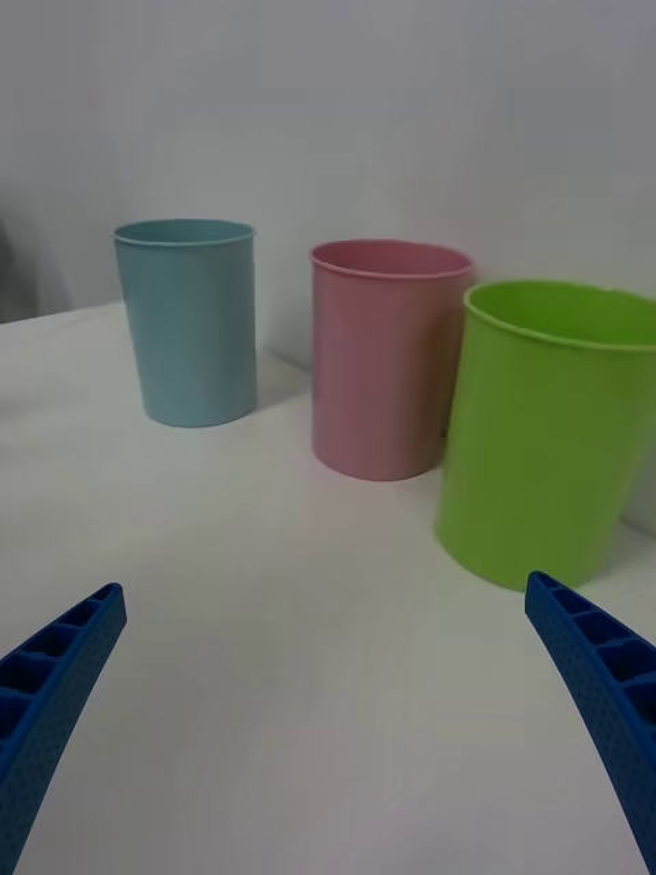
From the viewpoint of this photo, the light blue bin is 58.4 cm away.
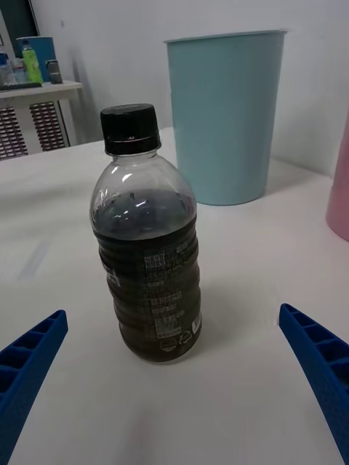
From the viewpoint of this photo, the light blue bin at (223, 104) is 36.0 cm away.
